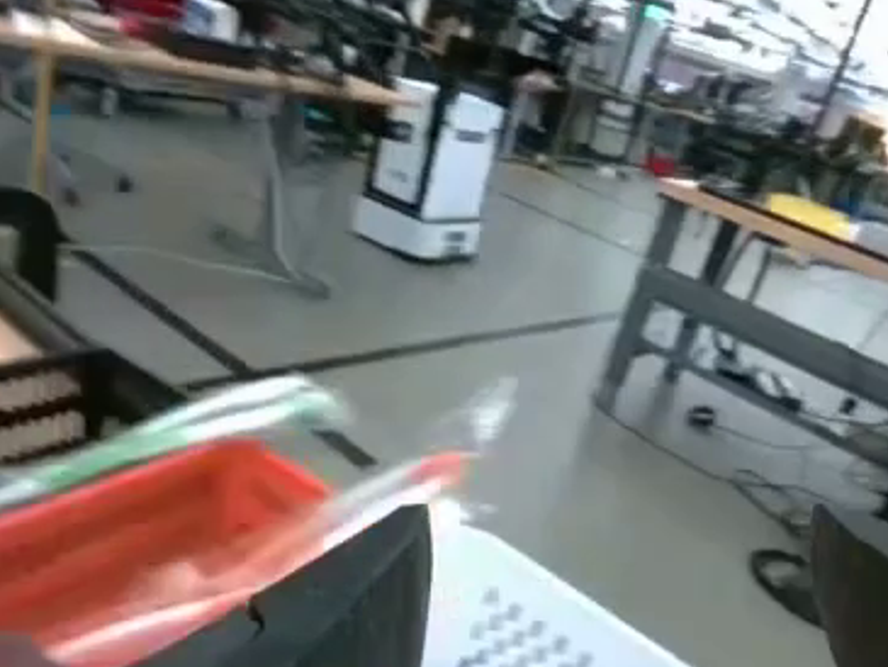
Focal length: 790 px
Input: How far across, left or right, is the black basket seen at [10, 412] from the jaws?
Output: left by 0.266 m
Input: To point directly at the orange basket seen at [37, 570], which way does the arm need to shift in the wrist camera view, upward or downward?
Output: down
Input: For the next grasp on the orange basket seen at [37, 570], shift left or shift right?
Output: left
Input: How far ahead of your fingertips is the orange basket seen at [37, 570], counting only the way the gripper faces?
Output: approx. 0.154 m
